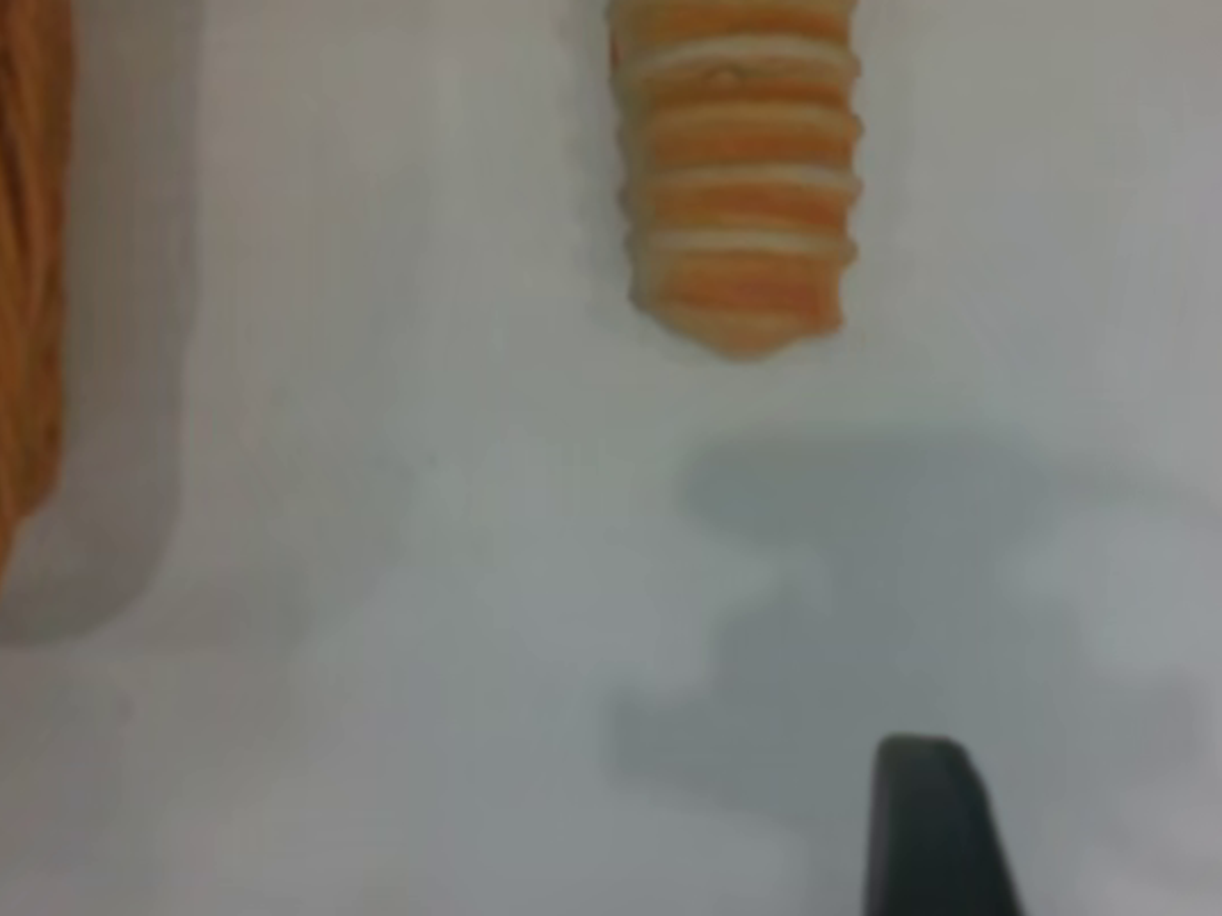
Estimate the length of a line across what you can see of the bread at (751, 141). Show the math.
Real span ≈ 6.0 cm
Edges: (624, 145), (856, 138)
Apparent span = √((856 − 624)² + (145 − 138)²) = 232 px
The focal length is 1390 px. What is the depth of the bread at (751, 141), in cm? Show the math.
Depth = focal length × real span / apparent span = 1390 × 6.0 / 232 = 35.9 cm
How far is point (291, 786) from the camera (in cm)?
37.7
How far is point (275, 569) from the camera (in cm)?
37.9
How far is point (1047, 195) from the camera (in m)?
0.39
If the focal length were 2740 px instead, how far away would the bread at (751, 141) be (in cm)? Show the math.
Depth = focal length × real span / apparent span = 2740 × 6.0 / 232 = 70.9 cm
